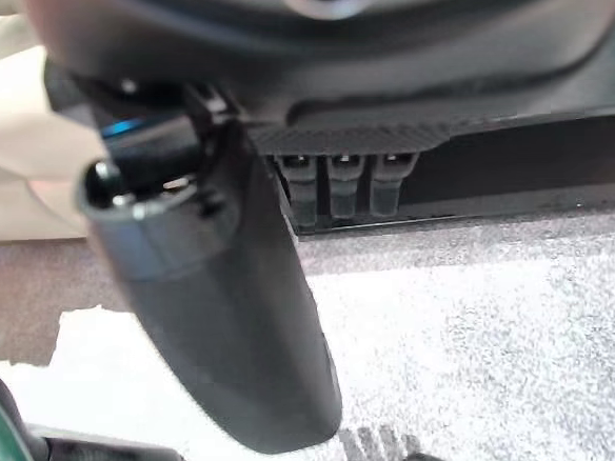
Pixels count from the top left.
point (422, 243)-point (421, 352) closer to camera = Point (421, 352).
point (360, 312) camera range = 49.2 cm.
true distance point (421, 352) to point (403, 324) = 4.4 cm.
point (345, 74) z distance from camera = 4.9 cm.
